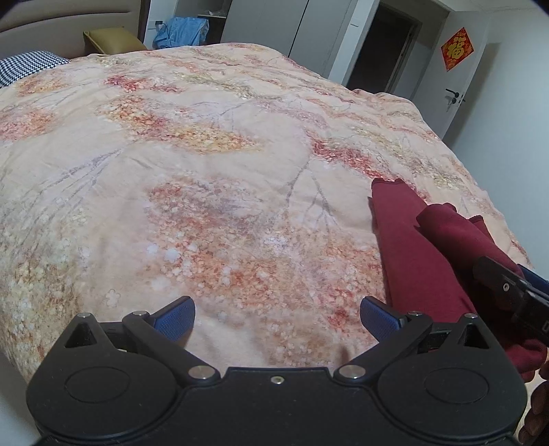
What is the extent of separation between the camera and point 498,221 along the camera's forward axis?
17.97 inches

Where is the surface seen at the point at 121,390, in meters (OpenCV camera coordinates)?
(-0.039, 0.039, 0.047)

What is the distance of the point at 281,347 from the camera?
0.504ft

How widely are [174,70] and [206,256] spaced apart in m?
0.73

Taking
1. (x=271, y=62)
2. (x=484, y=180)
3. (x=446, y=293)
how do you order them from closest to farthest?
(x=446, y=293), (x=271, y=62), (x=484, y=180)

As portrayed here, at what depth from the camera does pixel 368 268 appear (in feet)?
0.76

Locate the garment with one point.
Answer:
(422, 254)

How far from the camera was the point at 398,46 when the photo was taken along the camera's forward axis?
9.739 ft

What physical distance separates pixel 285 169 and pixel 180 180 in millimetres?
147

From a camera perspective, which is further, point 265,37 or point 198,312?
point 265,37

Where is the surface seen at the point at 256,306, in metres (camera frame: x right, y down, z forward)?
(-0.015, 0.047, 0.170)

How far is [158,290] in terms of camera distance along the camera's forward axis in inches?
6.00

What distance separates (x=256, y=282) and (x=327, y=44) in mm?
2897

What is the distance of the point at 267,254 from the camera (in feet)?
0.70

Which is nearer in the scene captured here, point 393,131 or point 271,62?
point 393,131

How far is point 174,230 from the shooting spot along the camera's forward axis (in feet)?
0.63

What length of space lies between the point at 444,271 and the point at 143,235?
257mm

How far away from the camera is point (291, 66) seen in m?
1.34
